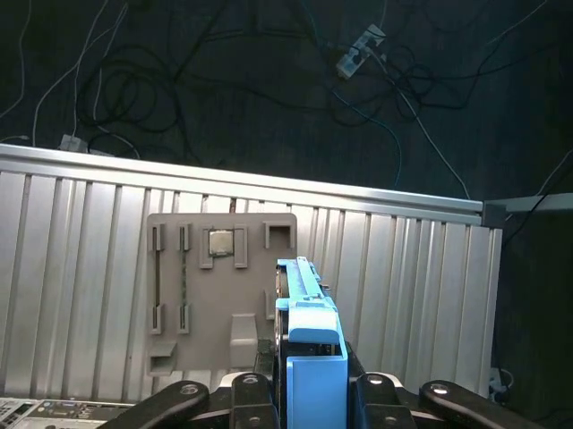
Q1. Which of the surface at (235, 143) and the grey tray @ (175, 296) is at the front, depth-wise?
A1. Should be the grey tray @ (175, 296).

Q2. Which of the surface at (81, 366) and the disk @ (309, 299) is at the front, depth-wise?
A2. Should be the disk @ (309, 299).

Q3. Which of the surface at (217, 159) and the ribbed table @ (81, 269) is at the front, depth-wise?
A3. Should be the ribbed table @ (81, 269).

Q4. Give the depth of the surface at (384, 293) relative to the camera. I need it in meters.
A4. Its depth is about 0.53m.

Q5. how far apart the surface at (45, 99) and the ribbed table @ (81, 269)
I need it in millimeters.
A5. Somewhere around 1123mm.

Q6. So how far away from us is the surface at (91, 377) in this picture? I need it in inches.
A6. It's 19in away.

